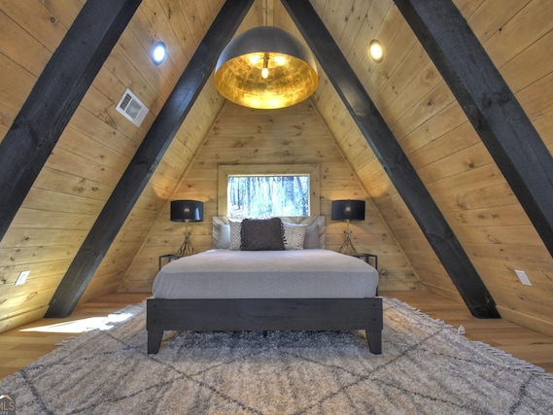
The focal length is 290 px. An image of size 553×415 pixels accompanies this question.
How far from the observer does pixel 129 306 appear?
2922 millimetres

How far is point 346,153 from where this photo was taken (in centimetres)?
378

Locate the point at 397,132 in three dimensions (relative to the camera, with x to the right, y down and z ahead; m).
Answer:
(1.02, -0.63, 2.47)

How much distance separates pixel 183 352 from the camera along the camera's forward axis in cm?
181

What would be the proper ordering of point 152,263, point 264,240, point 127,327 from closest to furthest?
point 127,327
point 264,240
point 152,263

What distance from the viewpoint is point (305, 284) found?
1.86 meters

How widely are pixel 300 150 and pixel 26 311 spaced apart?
11.1ft

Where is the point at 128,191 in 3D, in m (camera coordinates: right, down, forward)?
(-1.30, -0.14, 2.45)

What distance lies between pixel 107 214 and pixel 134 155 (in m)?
0.57

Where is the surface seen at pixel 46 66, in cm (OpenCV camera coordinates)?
(-118, -72, 141)

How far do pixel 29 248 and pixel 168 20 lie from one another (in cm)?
195

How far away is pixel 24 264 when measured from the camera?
208cm

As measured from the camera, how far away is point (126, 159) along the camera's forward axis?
2.43m

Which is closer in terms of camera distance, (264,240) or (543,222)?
(543,222)

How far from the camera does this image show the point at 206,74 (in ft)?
8.07

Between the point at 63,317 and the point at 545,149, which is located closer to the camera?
the point at 545,149

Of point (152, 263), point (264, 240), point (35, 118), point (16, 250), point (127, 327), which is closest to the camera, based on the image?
point (35, 118)

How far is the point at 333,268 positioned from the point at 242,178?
2.38 m

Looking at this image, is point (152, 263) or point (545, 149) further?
point (152, 263)

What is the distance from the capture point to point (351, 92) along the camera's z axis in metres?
2.51

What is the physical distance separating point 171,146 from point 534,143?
2.93 m

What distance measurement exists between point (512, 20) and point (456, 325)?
218 centimetres

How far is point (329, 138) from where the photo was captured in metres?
3.95
